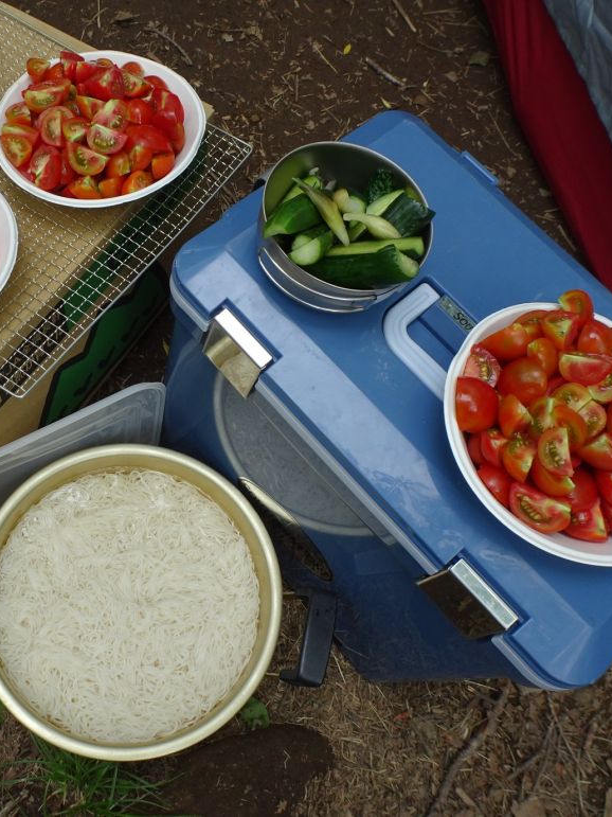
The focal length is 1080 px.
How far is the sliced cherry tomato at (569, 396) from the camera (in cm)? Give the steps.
Edge pixels: (555, 387), (589, 403)
True span ≈ 2.6 cm
Span in the image = √((589 - 555)² + (403 - 387)²) = 38 px
Distance = focal length · true span / span in the image = 1080 · 2.6 / 38 = 73.9 cm
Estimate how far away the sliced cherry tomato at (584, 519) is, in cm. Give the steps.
Edge pixels: (598, 499), (598, 543)
True span ≈ 3.1 cm
Span in the image = 543 - 499 = 44 px
Distance = focal length · true span / span in the image = 1080 · 3.1 / 44 = 76.1 cm
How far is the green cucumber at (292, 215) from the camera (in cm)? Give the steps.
Edge pixels: (263, 231), (315, 207)
True span ≈ 4.3 cm
Span in the image = √((315 - 263)² + (231 - 207)²) = 57 px
Distance = focal length · true span / span in the image = 1080 · 4.3 / 57 = 81.5 cm
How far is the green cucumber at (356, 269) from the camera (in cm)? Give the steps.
Edge pixels: (314, 276), (418, 261)
True span ≈ 7.6 cm
Span in the image = √((418 - 314)² + (276 - 261)²) = 105 px
Distance = focal length · true span / span in the image = 1080 · 7.6 / 105 = 78.2 cm
